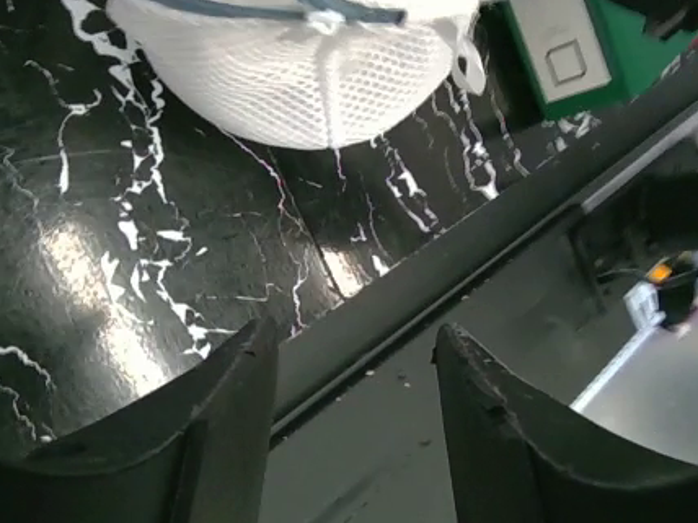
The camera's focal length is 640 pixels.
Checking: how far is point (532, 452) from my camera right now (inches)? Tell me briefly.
I'd say 3.0 inches.
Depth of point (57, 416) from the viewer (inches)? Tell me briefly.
I'd estimate 11.1 inches.
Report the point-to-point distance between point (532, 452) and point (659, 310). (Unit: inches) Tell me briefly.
approx 19.9 inches
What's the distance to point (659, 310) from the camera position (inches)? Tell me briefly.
20.5 inches, roughly.
